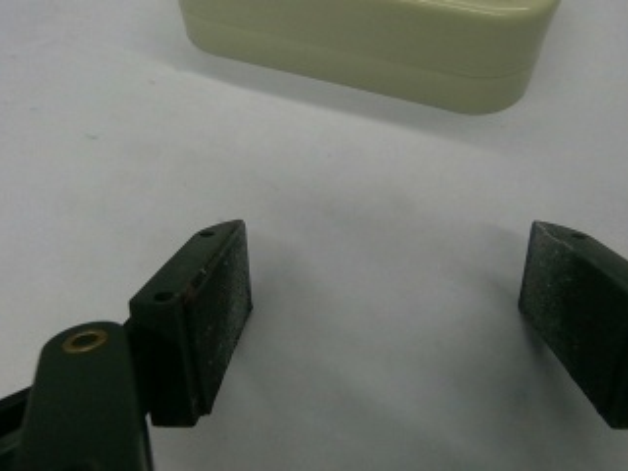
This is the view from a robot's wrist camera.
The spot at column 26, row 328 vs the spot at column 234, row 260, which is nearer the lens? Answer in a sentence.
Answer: The spot at column 234, row 260 is closer.
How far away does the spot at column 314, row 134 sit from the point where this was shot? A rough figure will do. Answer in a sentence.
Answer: It's about 0.13 m away.
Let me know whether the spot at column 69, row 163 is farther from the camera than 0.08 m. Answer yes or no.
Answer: yes
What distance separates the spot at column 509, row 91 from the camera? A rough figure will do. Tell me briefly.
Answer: About 0.12 m from the camera.
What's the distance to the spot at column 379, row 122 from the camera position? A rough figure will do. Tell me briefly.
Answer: Close to 0.13 m.
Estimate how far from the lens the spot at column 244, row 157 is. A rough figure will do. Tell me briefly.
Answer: Looks like 0.13 m.
